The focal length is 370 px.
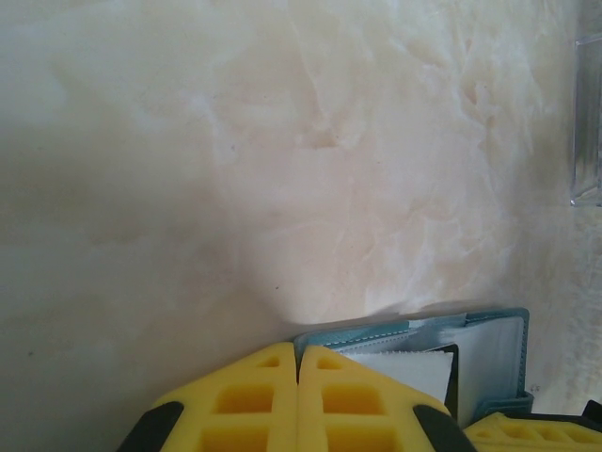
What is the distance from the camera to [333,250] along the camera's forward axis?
104 mm

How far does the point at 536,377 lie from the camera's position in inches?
8.86

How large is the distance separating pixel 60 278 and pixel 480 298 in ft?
0.538

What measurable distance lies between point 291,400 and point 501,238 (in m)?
0.154

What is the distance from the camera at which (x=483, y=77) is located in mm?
155

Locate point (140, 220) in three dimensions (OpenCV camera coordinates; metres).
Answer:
(-0.030, -0.002, 0.071)

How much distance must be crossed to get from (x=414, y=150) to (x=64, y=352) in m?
0.113

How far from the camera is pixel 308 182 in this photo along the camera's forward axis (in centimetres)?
9.7

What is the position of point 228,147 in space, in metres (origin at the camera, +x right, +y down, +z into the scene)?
(-0.015, -0.018, 0.081)

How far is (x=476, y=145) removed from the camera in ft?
0.507

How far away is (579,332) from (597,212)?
0.318ft

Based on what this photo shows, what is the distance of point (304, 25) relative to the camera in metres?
0.092

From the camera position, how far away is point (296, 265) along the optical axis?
96mm

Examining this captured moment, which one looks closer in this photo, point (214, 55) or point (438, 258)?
point (214, 55)

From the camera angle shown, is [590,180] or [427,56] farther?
[590,180]

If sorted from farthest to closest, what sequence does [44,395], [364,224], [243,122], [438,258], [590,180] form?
[590,180] → [438,258] → [364,224] → [243,122] → [44,395]

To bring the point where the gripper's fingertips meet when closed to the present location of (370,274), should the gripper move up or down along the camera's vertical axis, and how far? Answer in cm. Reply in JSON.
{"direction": "up", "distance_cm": 2.0}

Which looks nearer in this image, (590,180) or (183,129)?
(183,129)

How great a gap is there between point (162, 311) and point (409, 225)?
0.087 metres

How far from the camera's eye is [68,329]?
6.4 cm

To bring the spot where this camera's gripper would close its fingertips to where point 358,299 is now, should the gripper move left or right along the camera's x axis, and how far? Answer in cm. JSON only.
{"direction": "right", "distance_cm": 1.9}

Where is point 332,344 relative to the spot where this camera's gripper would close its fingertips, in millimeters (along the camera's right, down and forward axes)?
(10, -1, 12)

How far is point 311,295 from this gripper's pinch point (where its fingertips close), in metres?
0.018

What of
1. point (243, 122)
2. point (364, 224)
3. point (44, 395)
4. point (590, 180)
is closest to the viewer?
point (44, 395)

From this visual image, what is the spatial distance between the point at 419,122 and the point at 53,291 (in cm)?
11.7

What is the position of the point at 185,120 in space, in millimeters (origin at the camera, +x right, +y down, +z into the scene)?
(-22, -22, 75)

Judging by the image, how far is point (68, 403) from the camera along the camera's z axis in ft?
0.213
